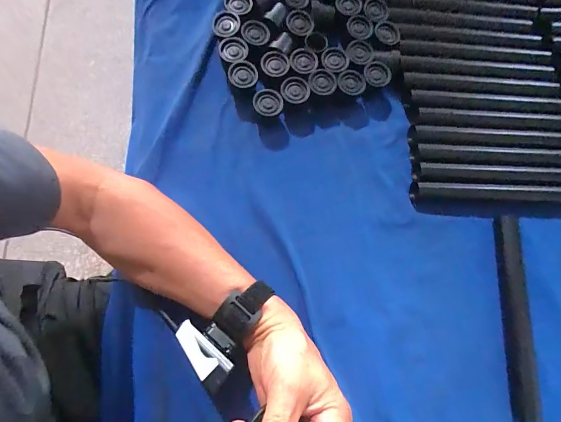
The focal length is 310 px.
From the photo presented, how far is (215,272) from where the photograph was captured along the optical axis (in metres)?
0.292

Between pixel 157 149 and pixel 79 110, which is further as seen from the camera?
pixel 79 110

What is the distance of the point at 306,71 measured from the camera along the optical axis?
1.284 ft

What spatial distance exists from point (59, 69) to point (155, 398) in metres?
1.333

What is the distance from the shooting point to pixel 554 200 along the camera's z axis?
1.304ft

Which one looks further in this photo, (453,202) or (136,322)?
(453,202)

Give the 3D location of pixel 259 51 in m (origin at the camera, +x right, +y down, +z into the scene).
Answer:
(-0.027, -0.201, 0.390)

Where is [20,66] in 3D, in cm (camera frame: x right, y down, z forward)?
(-90.4, -50.0, 107.6)

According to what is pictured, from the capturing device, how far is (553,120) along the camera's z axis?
427mm

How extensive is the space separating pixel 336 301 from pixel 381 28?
0.360 m

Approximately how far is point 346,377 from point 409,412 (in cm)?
7.5

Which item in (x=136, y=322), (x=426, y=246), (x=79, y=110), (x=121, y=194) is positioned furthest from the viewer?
(x=79, y=110)

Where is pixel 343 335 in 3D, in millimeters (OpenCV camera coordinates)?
(73, 144, 361)

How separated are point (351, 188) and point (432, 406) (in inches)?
10.24

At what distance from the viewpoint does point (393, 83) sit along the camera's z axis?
401 mm

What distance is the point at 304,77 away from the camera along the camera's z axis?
1.250ft

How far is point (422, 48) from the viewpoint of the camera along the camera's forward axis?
42.5 centimetres

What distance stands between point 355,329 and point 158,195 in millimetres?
265

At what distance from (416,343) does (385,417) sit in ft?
0.283

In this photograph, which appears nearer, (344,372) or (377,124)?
(344,372)

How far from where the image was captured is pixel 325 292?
0.371 meters

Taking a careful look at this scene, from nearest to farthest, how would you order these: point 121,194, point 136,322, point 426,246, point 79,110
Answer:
point 121,194 < point 136,322 < point 426,246 < point 79,110

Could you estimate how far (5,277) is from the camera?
0.419m
